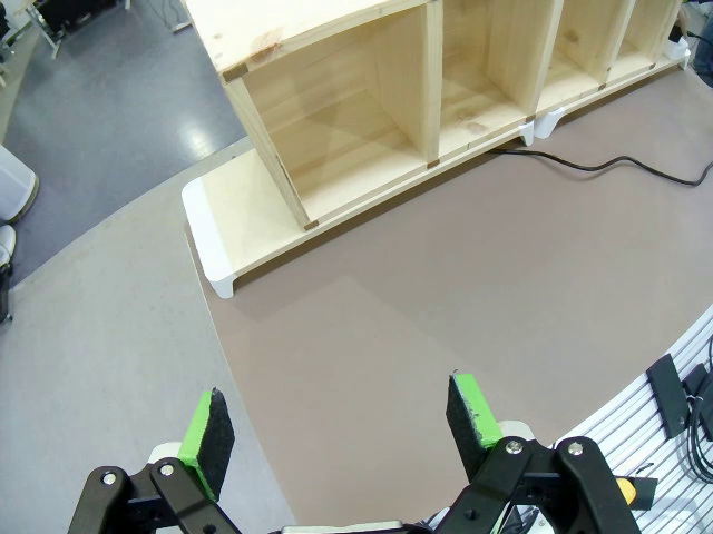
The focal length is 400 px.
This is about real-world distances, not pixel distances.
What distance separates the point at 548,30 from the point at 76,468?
2.045 meters

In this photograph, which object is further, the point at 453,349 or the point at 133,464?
the point at 133,464

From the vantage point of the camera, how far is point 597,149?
1.942 feet

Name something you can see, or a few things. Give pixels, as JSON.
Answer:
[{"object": "cable", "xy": [602, 167]}]

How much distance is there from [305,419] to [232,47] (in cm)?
44.1

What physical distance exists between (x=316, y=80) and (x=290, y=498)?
58.7 centimetres

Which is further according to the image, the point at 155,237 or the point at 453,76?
the point at 155,237

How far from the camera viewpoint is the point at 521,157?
1.976 feet

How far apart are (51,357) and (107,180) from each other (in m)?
0.931

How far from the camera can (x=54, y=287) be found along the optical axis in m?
1.625

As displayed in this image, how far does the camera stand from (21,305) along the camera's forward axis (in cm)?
161.9

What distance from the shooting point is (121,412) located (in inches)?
53.93

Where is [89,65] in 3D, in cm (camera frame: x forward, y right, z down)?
(220.9, -194.9, -152.3)

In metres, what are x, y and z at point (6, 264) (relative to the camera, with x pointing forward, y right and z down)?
(1.644, -1.958, -0.050)

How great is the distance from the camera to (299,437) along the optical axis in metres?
0.498

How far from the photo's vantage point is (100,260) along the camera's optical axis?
1.634 meters

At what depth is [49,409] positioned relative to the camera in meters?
1.396

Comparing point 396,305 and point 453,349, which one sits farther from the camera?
point 396,305
